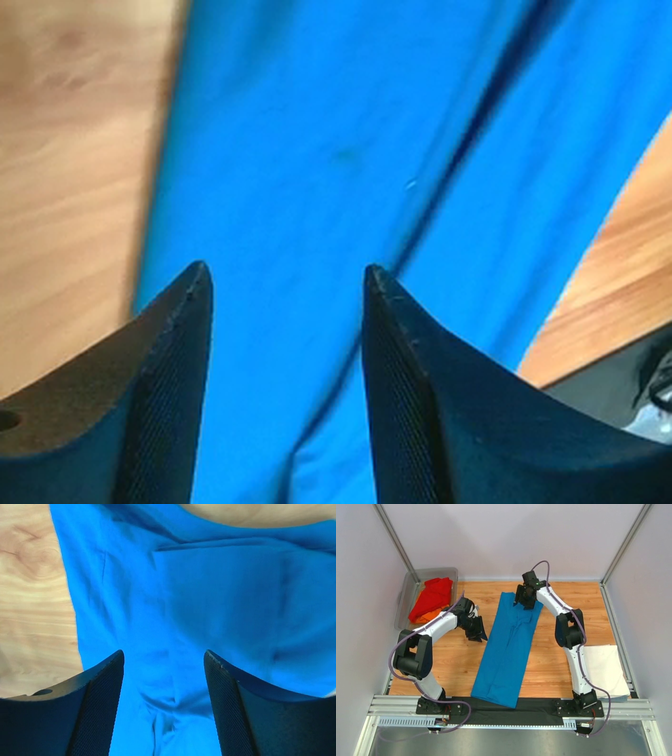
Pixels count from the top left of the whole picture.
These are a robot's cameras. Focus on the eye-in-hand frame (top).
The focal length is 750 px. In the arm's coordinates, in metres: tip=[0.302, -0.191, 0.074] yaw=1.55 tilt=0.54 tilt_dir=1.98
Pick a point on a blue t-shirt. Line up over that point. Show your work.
Blue t-shirt: at (431, 46)
Where the gripper would land: (171, 134)
Error right in the picture ~ 0.082 m
Error up in the picture ~ 0.007 m
Picture right, in the arm's axes = (cos(yaw), sin(yaw)) = (cos(1.55), sin(1.55)) = (0.021, 1.000)
Picture up, in the arm's axes = (-sin(yaw), cos(yaw)) = (-1.000, 0.021)
Move = error right * picture right + error up * picture up = 0.082 * (0.021, 1.000) + 0.007 * (-1.000, 0.021) = (-0.005, 0.082) m
Target = tip + move = (0.302, -0.191) + (-0.005, 0.082) = (0.297, -0.109) m
Length of the move = sqrt((-0.005)**2 + 0.082**2) = 0.082 m
Lined up already (within 0.02 m)? 0.082 >= 0.02, so no
